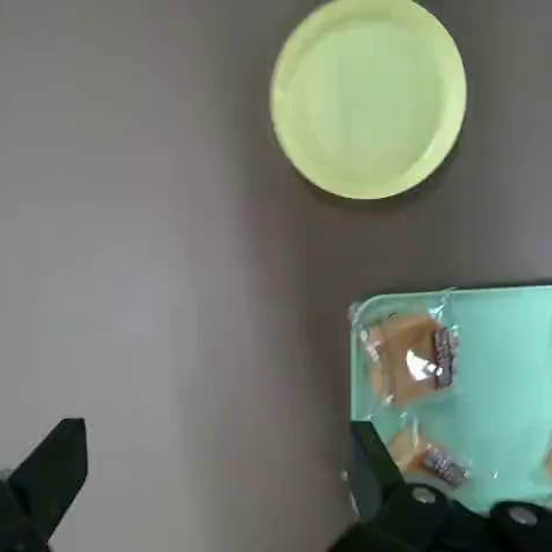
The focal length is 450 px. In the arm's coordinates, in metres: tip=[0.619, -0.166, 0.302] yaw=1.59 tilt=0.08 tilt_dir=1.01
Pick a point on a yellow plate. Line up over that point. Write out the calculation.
Yellow plate: pixel (368, 94)
Where the gripper would land: (221, 281)
Gap right in the picture ≈ 0.146 m
Gap up in the picture ≈ 0.182 m
Picture right, in the arm's axes = (cos(yaw), sin(yaw)) = (cos(1.59), sin(1.59)) = (-0.019, 1.000)
Picture up, in the arm's axes = (-sin(yaw), cos(yaw)) = (-1.000, -0.019)
Move = gap right * picture right + gap up * picture up = 0.146 * (-0.019, 1.000) + 0.182 * (-1.000, -0.019) = (-0.185, 0.143) m
New position = tip + move = (0.619, -0.166) + (-0.185, 0.143) = (0.434, -0.023) m
Distance to move = sqrt((-0.185)^2 + 0.143^2) = 0.234 m
Lined up before moving (within 0.02 m)? 0.234 >= 0.02, so no
